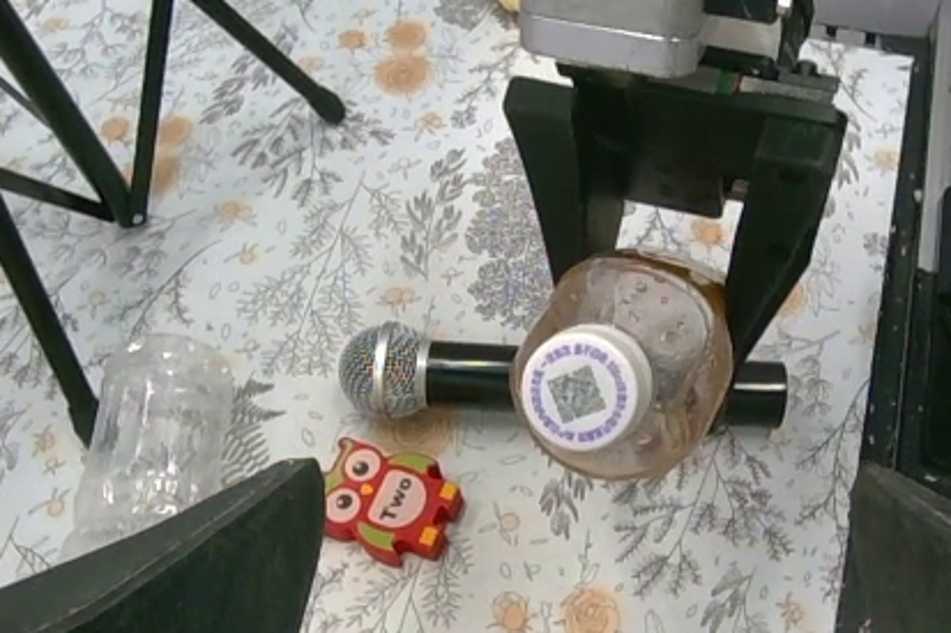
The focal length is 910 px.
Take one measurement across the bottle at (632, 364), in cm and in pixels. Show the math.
True size ≈ 5.6 cm
Endpoints: (544, 315), (717, 411)
Apparent size = √((717 − 544)² + (411 − 315)²) = 198 px
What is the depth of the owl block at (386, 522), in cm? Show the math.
True size ≈ 5.4 cm
Endpoints: (378, 560), (402, 455)
Apparent size = √((402 − 378)² + (560 − 455)²) = 108 px
Distance from the camera = focal length × true size ÷ apparent size = 910 × 5.4 ÷ 108 = 45.5 cm
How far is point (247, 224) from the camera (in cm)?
56.3
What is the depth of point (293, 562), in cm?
13.5
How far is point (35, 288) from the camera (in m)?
0.426
